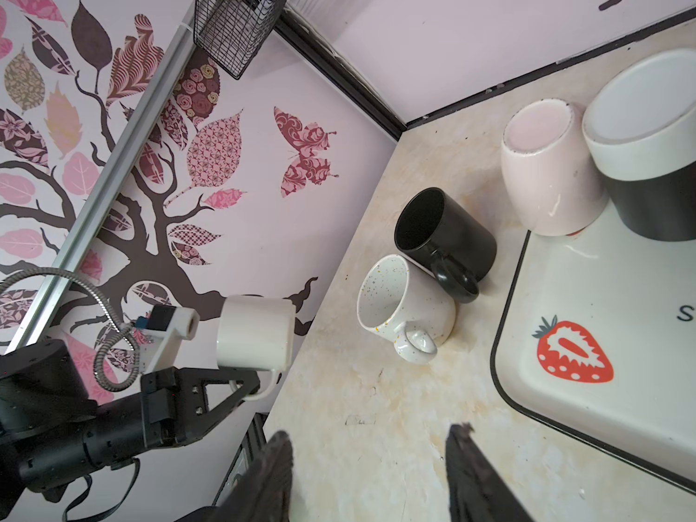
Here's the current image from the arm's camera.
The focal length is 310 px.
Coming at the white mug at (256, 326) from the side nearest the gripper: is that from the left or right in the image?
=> Right
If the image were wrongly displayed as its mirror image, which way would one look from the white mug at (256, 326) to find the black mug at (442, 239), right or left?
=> Left
